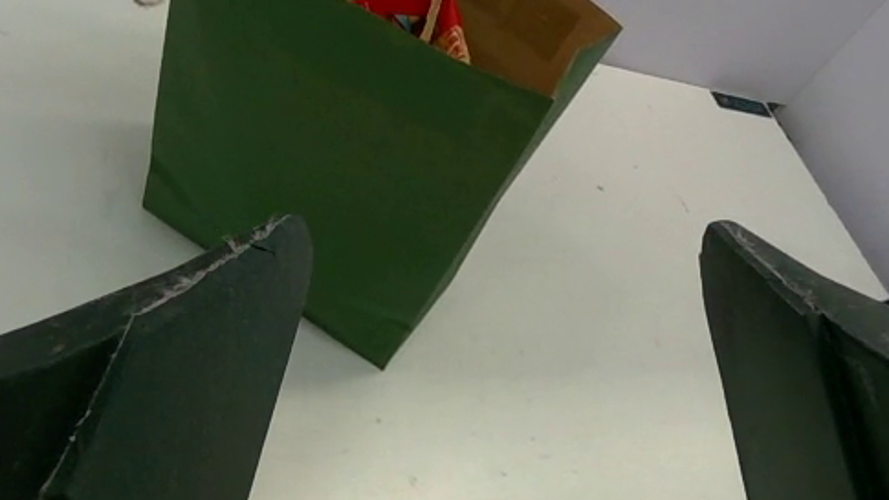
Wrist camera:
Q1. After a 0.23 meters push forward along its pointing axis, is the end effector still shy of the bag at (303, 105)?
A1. no

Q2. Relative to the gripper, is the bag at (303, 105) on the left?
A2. yes

